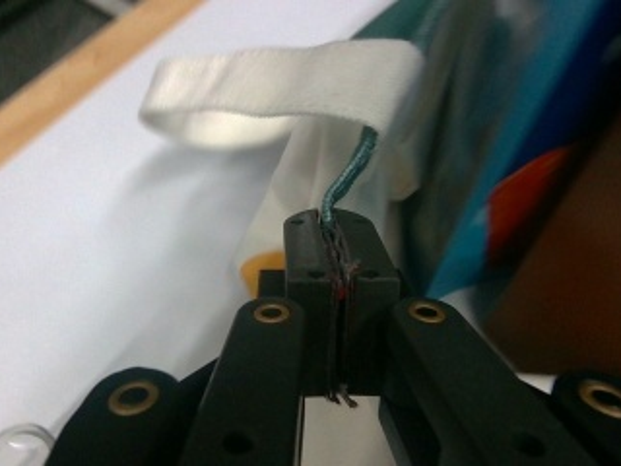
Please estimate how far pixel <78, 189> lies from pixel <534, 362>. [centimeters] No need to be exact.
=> 24cm
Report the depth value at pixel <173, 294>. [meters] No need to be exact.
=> 0.20m
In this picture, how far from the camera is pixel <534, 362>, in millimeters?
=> 163mm
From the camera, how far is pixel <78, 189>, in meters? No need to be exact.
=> 0.24m
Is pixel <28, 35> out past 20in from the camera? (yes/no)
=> yes
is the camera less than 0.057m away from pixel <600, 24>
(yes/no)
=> no
